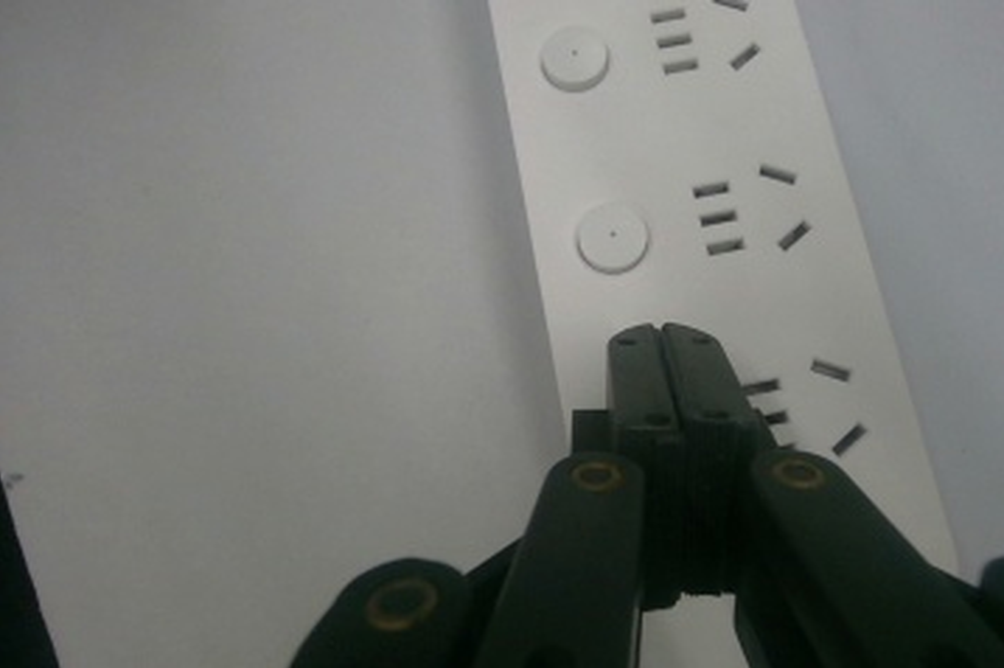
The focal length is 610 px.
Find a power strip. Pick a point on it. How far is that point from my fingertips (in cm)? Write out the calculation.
Where the fingertips would meet: at (639, 372), depth ≈ 11.2 cm
Power strip: at (696, 231), depth ≈ 12.4 cm
Ahead = object depth - fingertip depth = 12.4 - 11.2 = 1.2 cm
Right of the fingertips ≈ 1.3 cm
Down from the fingertips ≈ -2.8 cm
Distance = sqrt(ahead^2 + right^2 + down^2) = sqrt(1.2^2 + 1.3^2 + (-2.8)^2) = 3.3 cm
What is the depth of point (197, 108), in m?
0.17
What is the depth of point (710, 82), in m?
0.13
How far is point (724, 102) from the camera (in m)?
0.13
